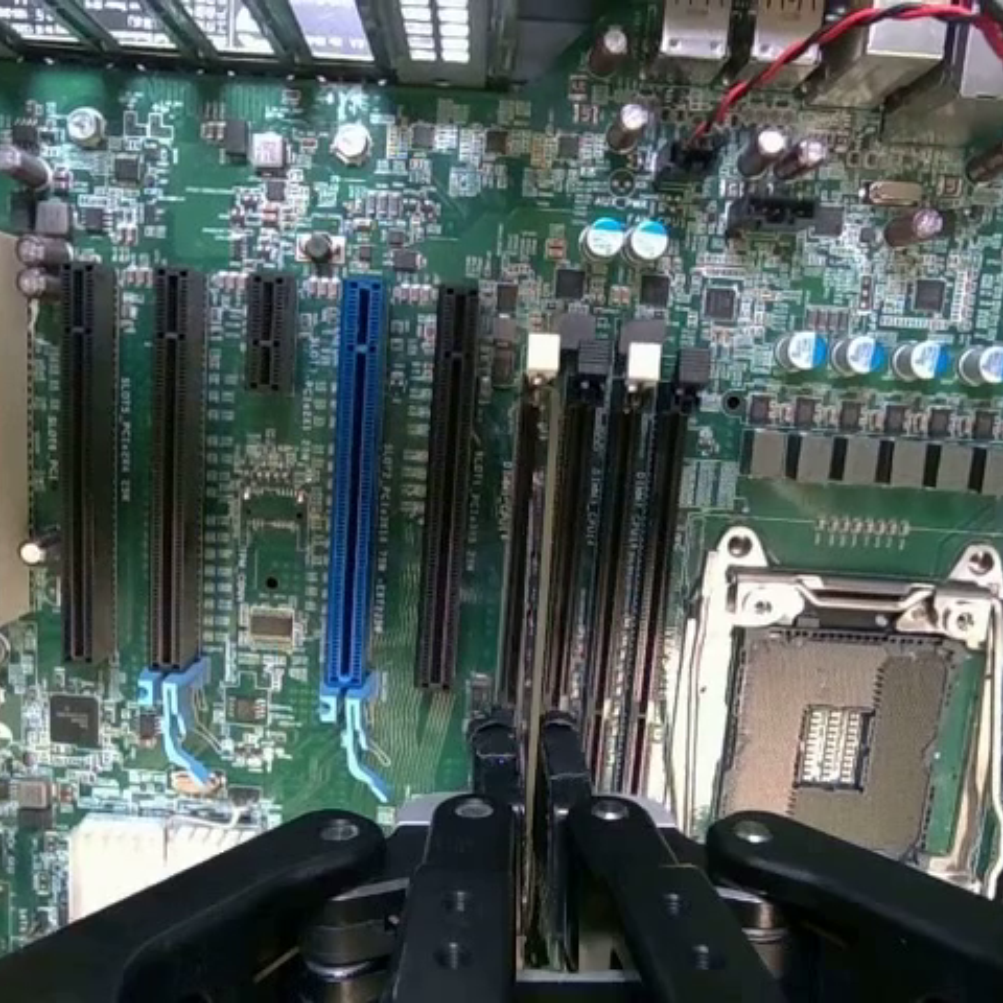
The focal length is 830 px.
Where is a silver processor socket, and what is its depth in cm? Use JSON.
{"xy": [843, 724], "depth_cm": 19.5}
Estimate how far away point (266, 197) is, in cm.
18.1
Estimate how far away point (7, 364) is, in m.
0.178
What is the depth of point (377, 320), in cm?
17.5
